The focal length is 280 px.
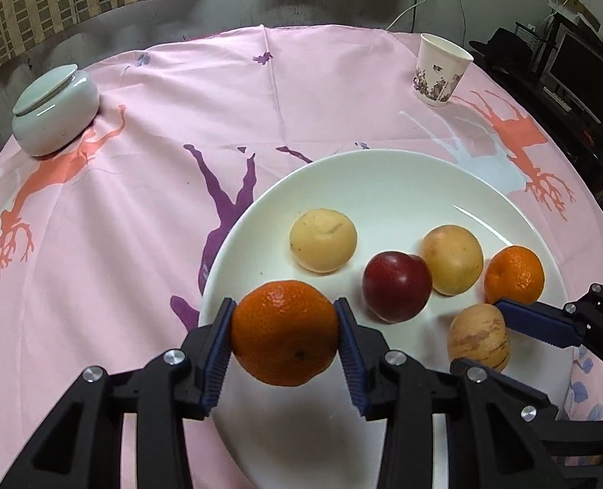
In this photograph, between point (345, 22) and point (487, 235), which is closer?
point (487, 235)

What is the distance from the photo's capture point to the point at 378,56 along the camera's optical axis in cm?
36.2

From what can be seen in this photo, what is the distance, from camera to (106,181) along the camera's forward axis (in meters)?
0.21

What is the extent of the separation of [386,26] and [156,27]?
0.83 metres

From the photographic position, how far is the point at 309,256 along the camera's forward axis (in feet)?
0.51

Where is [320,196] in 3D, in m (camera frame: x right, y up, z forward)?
(0.013, 0.032, 0.186)

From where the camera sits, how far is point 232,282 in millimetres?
146

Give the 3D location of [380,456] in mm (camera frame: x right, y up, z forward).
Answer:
(46, -119, 120)

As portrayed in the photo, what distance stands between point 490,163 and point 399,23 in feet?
2.97

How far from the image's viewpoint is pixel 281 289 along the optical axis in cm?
10.4

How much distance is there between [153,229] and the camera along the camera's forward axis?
188mm

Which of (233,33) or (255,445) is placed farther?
(233,33)

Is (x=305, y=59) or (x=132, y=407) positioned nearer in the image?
(x=132, y=407)

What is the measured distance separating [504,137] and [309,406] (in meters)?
0.37

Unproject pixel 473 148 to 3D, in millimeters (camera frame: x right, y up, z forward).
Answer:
(194, 103, 258)

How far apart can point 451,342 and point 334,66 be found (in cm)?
36.3

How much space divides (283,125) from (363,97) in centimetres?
11.3

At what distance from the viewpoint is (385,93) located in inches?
11.96

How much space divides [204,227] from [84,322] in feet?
0.38

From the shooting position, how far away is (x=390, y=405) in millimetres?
67

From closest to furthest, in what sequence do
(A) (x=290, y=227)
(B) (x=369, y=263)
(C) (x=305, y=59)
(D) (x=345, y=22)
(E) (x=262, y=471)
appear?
(E) (x=262, y=471), (B) (x=369, y=263), (A) (x=290, y=227), (C) (x=305, y=59), (D) (x=345, y=22)

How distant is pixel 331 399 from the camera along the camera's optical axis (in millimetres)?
137

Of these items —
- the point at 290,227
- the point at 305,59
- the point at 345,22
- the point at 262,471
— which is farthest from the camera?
the point at 345,22
